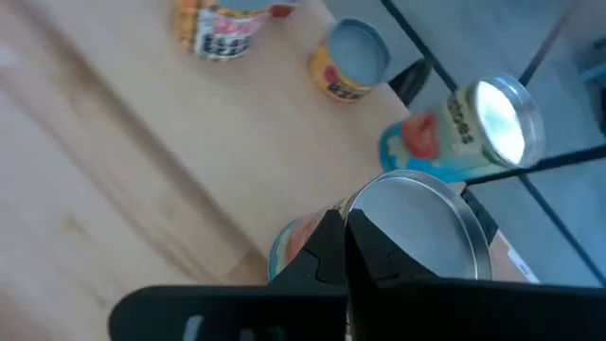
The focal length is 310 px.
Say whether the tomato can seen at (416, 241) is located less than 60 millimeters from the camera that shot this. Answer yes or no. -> No
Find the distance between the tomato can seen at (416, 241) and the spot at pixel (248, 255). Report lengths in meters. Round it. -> Roughly 0.16 meters
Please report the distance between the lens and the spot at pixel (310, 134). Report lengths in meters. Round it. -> Roughly 0.25 meters
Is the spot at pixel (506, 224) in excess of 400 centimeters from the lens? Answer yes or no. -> No
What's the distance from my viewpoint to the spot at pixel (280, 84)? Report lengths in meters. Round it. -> Roughly 0.25 meters
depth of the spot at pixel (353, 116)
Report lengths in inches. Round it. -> Roughly 11 inches
